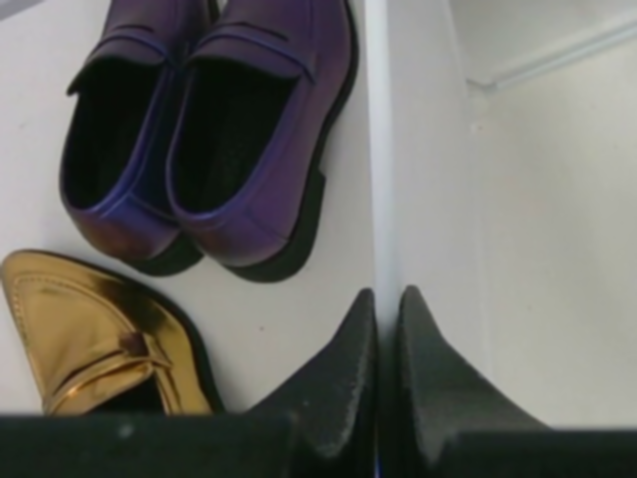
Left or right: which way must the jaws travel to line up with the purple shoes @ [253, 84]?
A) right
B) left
B

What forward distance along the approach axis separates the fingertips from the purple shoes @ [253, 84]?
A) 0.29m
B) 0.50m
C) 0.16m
A

